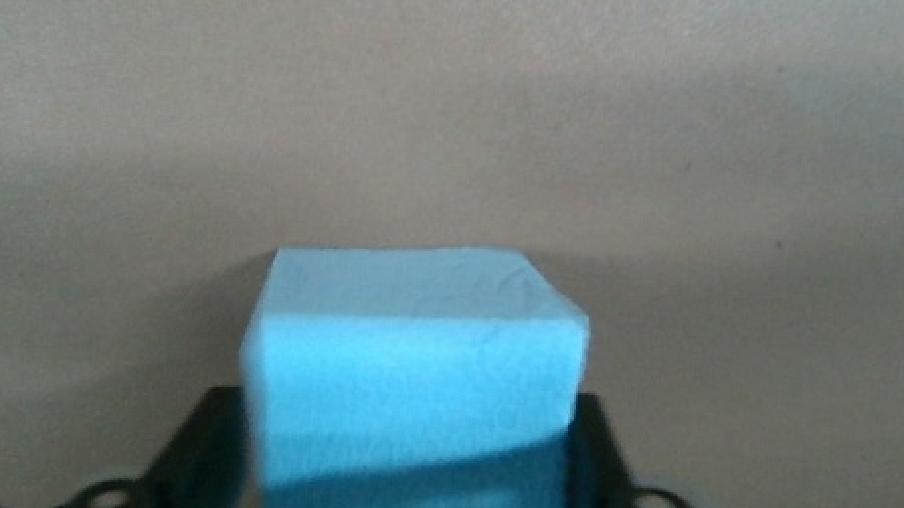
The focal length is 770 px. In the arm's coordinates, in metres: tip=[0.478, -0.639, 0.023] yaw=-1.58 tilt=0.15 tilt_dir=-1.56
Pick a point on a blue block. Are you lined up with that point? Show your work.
Blue block: at (412, 445)
Where the gripper would land: (403, 456)
Offset right in the image ≈ 0.000 m
Offset up in the image ≈ 0.013 m
Image right, in the arm's axes = (cos(yaw), sin(yaw)) = (cos(-1.58), sin(-1.58)) = (-0.009, -1.000)
Image up, in the arm's axes = (-sin(yaw), cos(yaw)) = (1.000, -0.009)
Move = offset right · image right + offset up · image up = 0.000 · (-0.009, -1.000) + 0.013 · (1.000, -0.009) = (0.013, 0.000) m
Goal = tip + move = (0.478, -0.639) + (0.013, 0.000) = (0.491, -0.639) m
Distance to move = √(0.013² + 0.000²) = 0.013 m
Lined up (within 0.02 m)? 0.013 < 0.02, so yes
